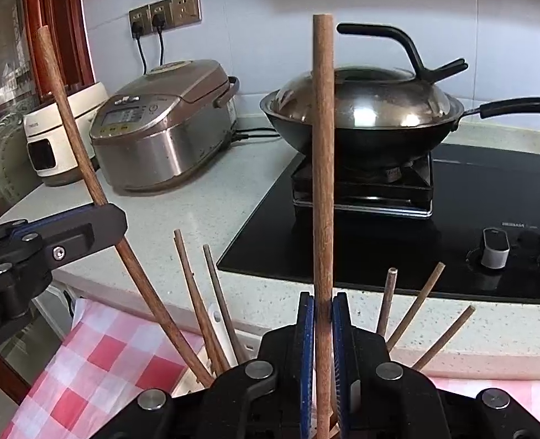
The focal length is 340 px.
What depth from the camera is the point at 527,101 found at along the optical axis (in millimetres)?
368

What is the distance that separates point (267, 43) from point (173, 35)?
0.29 metres

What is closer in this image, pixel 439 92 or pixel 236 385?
pixel 236 385

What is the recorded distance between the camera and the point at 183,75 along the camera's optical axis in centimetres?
64.5

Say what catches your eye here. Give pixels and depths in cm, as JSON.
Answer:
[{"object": "red-and-white checked cloth", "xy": [108, 370], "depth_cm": 43.5}, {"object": "lidded wok", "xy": [362, 115], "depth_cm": 39.5}, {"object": "black hob", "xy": [456, 232], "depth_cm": 41.9}]

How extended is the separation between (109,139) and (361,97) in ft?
1.51

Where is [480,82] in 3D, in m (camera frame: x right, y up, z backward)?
(0.471, 0.321, -0.626)

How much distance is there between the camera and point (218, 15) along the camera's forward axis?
0.77m

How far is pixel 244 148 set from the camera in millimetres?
798

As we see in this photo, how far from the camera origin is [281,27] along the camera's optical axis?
739mm

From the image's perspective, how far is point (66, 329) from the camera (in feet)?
2.72

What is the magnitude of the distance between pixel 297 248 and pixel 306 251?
0.01 metres

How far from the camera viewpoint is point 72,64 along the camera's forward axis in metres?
0.95

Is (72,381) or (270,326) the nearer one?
(270,326)

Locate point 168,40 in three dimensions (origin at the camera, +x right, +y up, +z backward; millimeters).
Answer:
(-308, 510, -859)

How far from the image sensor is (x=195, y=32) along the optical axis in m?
0.82

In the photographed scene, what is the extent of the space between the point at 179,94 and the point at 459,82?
60.8 centimetres
